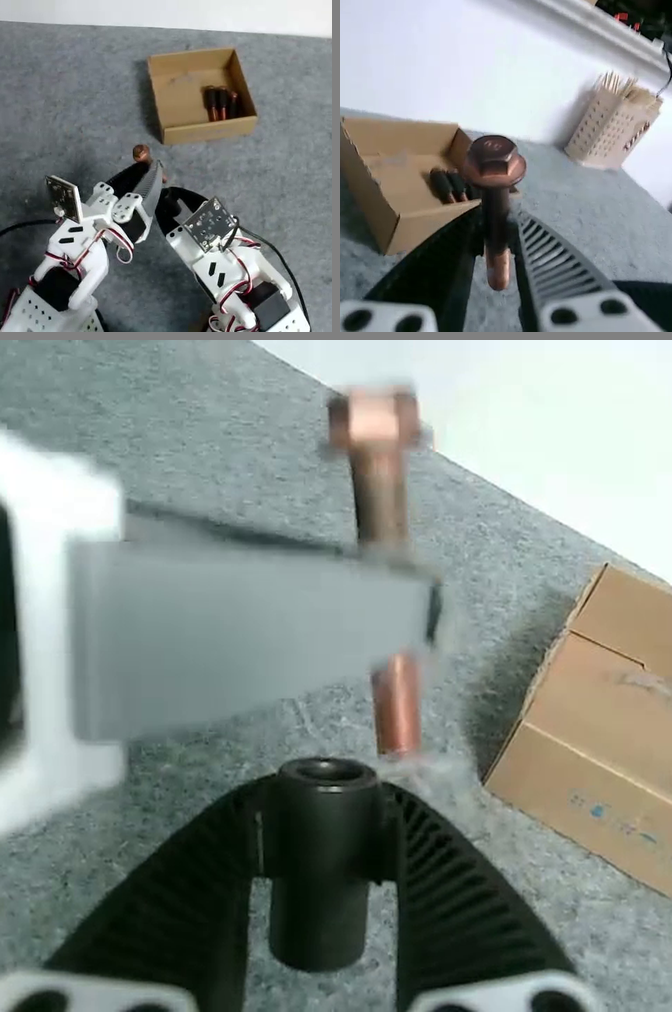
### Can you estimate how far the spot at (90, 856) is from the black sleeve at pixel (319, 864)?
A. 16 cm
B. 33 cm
A. 16 cm

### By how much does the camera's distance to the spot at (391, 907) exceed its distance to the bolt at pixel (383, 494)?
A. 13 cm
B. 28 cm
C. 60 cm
A. 13 cm

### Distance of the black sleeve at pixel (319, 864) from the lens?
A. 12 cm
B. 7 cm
A. 12 cm

